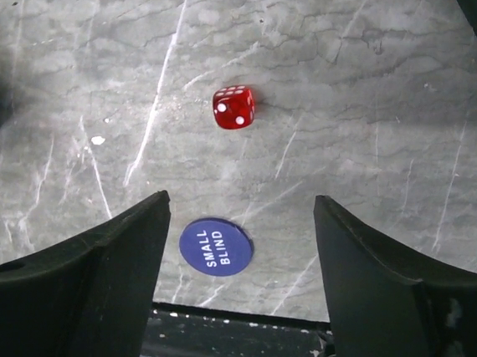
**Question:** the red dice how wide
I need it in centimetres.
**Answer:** 1.9 centimeters

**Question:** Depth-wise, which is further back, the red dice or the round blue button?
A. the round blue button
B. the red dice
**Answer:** A. the round blue button

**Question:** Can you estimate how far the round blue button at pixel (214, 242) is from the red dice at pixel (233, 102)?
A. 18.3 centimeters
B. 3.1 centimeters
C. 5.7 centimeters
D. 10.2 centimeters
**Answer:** D. 10.2 centimeters

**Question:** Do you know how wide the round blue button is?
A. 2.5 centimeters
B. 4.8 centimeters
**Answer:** B. 4.8 centimeters

